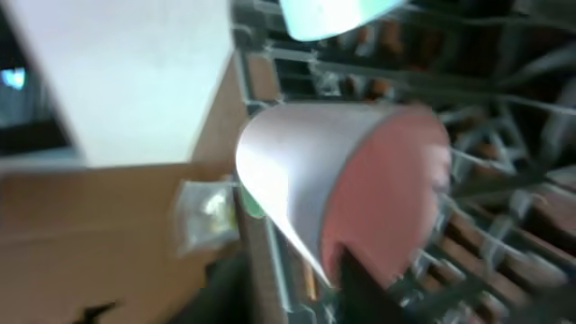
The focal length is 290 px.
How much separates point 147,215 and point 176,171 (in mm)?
204

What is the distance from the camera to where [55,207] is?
3.205 feet

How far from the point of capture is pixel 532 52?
153 millimetres

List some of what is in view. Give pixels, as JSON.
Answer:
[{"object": "cup", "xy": [360, 171]}]

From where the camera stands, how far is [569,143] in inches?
5.67

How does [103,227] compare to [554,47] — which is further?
[103,227]

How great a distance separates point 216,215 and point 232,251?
3.79 inches

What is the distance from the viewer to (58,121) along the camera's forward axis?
825mm

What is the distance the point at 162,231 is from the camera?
1089mm

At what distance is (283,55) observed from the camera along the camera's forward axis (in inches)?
10.15

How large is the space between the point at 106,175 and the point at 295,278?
107.1 centimetres

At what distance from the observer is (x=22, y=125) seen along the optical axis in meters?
0.819

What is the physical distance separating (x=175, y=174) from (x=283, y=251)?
103.4 cm

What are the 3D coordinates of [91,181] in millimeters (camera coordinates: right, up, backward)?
(-702, -75, -1048)

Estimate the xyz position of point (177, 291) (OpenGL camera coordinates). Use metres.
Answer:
(-0.386, -0.469, -1.042)

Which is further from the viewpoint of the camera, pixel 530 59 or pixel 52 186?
pixel 52 186

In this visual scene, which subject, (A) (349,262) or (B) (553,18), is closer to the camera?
(A) (349,262)

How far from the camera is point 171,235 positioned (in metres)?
1.099
